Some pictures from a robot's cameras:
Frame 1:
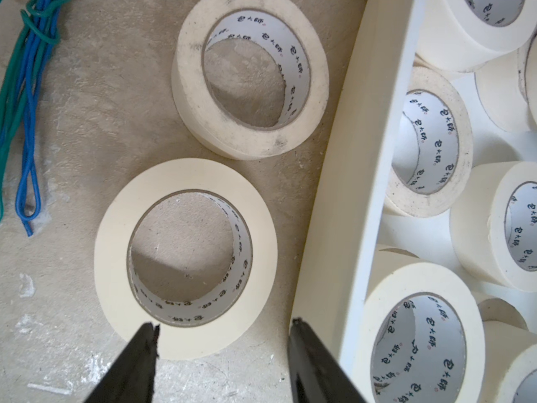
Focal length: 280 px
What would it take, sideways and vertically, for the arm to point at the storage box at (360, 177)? 0.078 m to the right, then 0.015 m up
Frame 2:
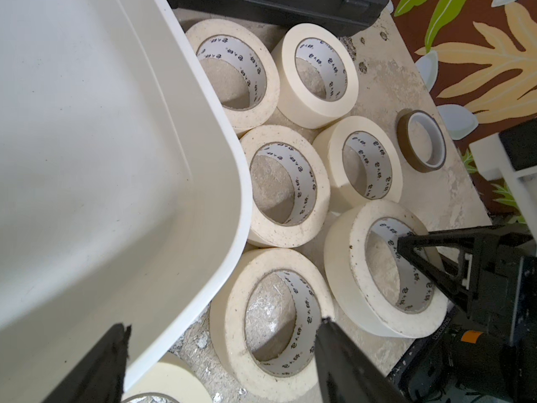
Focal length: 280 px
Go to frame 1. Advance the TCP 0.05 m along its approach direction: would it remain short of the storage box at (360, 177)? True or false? true
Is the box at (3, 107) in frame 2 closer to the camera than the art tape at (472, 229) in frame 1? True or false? true
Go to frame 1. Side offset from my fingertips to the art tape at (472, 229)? 0.231 m to the right
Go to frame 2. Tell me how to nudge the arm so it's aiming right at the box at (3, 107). 0.181 m to the left, then 0.035 m up
